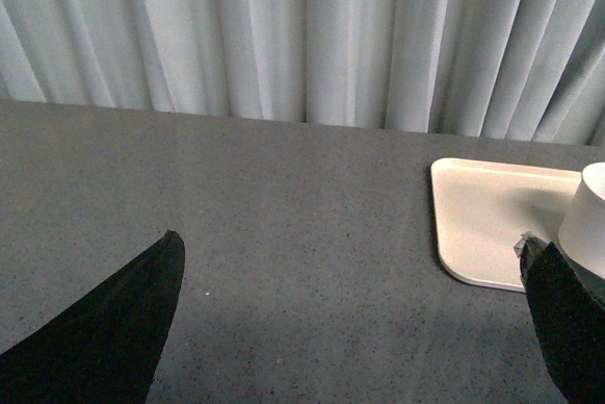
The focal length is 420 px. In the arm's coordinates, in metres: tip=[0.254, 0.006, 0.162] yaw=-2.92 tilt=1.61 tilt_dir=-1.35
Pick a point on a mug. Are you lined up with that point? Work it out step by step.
Mug: pixel (601, 232)
Going straight down, the gripper lands: below the image
Error right in the image ≈ 0.256 m
Error up in the image ≈ 0.213 m
Image right, in the arm's axes = (cos(yaw), sin(yaw)) = (cos(-2.92), sin(-2.92)) = (-0.976, -0.220)
Image up, in the arm's axes = (-sin(yaw), cos(yaw)) = (0.220, -0.976)
Move = error right * image right + error up * image up = 0.256 * (-0.976, -0.220) + 0.213 * (0.220, -0.976) = (-0.203, -0.264) m
Goal = tip + move = (0.254, 0.006) + (-0.203, -0.264) = (0.051, -0.258) m
Distance to move = sqrt((-0.203)^2 + (-0.264)^2) = 0.333 m
Lined up (within 0.02 m)? 0.333 >= 0.02, so no
